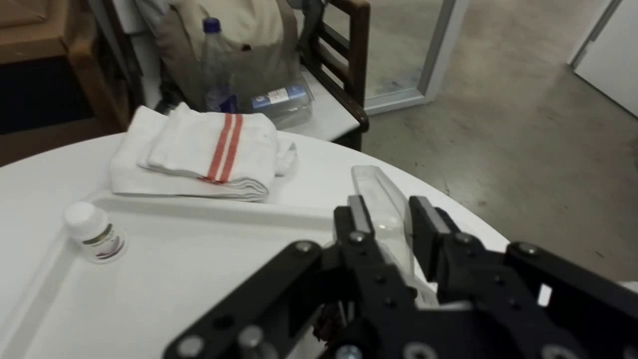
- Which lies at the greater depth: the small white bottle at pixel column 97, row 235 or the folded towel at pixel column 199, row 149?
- The folded towel.
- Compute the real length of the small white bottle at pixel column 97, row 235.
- 72 mm.
